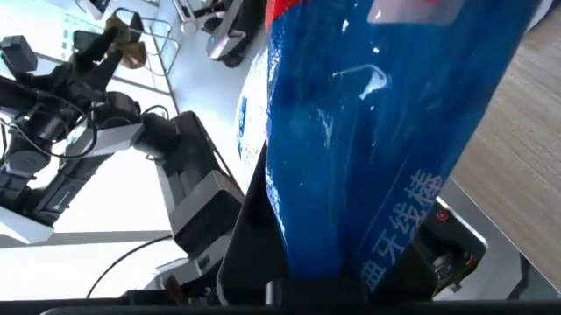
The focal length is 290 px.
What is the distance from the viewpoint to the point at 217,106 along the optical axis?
7.018 ft

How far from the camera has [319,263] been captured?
6.6 cm

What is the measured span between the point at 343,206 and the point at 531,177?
0.357 metres

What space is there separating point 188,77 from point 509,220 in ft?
8.722

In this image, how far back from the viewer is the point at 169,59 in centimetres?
297.6

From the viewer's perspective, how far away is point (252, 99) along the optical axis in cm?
14.2

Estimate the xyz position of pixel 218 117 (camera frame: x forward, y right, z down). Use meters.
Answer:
(2.102, -0.450, -0.278)

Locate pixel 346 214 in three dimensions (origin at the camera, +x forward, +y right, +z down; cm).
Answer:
(6.4, 1.5, 1.3)

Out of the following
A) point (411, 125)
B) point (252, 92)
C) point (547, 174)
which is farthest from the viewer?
point (547, 174)

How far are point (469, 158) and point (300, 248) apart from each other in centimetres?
36.6

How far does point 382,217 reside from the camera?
0.064m

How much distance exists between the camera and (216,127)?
6.890 ft

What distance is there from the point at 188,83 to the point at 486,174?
258.4 cm

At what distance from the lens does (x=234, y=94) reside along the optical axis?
6.624 feet

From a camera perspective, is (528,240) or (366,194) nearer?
(366,194)

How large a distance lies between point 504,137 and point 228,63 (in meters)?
1.871

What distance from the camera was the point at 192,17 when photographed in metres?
1.852

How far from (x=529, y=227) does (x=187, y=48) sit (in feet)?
9.494

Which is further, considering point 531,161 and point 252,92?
point 531,161

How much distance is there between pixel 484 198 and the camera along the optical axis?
0.336 m

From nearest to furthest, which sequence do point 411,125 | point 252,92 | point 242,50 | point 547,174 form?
point 411,125 → point 252,92 → point 547,174 → point 242,50

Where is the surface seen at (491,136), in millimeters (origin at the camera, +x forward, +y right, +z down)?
(340, 252, -23)

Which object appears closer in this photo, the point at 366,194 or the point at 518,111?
the point at 366,194
